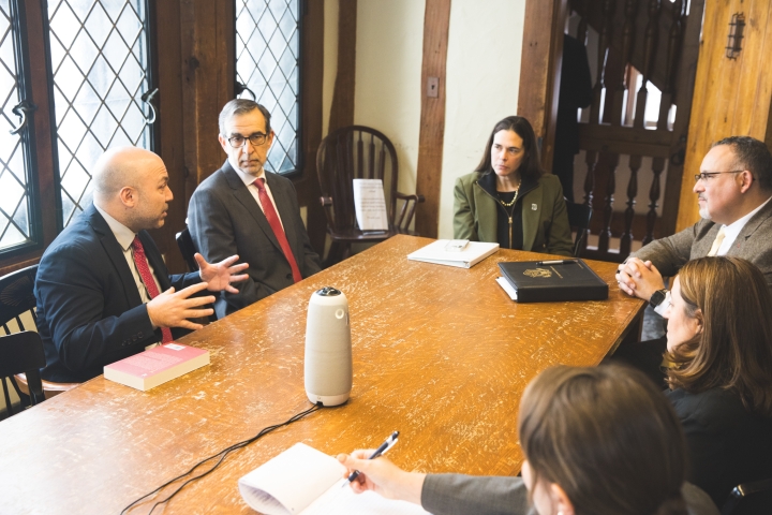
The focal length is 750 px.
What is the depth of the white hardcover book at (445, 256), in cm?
303.9
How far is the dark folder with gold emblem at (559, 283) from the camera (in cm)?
260.7
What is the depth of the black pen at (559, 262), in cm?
286.6
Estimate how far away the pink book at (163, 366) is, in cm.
187.3
